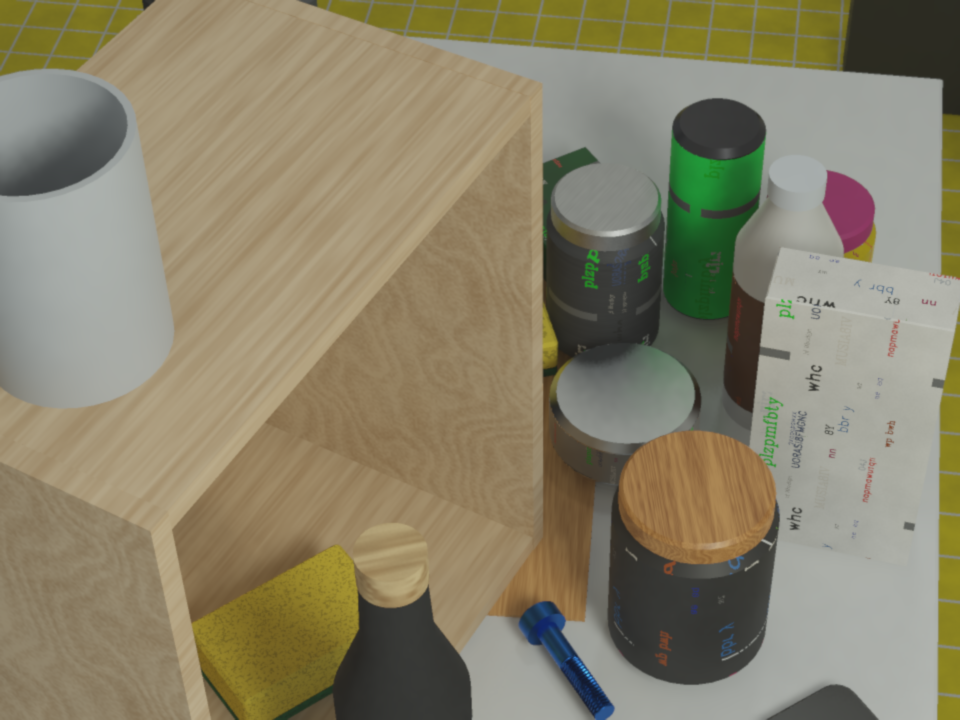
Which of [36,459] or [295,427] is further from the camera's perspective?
[295,427]

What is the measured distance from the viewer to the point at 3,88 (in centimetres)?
73.7

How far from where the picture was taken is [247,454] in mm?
1147

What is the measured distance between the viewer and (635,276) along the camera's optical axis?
3.775 ft

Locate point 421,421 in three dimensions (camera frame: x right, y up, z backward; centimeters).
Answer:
(-3.1, -3.3, -108.4)

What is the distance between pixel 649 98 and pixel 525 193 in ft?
1.555

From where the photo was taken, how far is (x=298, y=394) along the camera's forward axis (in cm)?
112.7

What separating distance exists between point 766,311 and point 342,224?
25.6 cm

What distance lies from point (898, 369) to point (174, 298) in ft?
1.242

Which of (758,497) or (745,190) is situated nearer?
(758,497)

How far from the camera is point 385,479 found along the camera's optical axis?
3.713 ft

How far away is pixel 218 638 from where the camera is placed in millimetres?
1019

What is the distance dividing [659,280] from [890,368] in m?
0.210

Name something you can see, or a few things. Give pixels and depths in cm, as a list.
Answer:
- jar (692, 557): 97.1 cm
- bolt (549, 634): 105.0 cm

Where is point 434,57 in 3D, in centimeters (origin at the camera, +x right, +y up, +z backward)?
(-2.0, 13.4, -90.5)

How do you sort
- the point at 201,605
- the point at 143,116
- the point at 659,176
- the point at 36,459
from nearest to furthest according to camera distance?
the point at 36,459
the point at 143,116
the point at 201,605
the point at 659,176

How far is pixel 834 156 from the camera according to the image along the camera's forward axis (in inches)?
52.49

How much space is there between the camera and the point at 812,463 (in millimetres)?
1060
